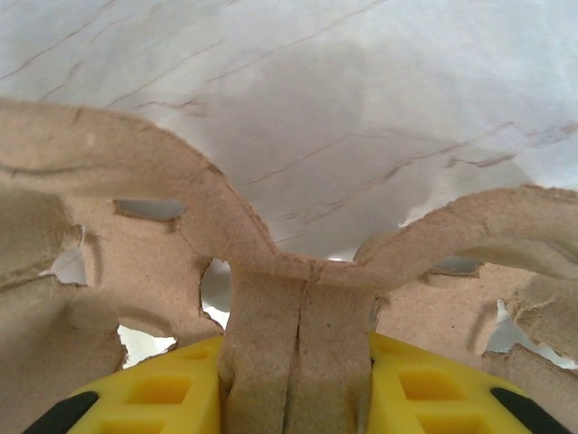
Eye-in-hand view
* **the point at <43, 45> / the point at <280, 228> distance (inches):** 3
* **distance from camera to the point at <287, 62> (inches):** 4
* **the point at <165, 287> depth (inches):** 4
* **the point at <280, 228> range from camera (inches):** 5
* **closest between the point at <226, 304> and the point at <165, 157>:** point at <165, 157>
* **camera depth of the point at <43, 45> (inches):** 4
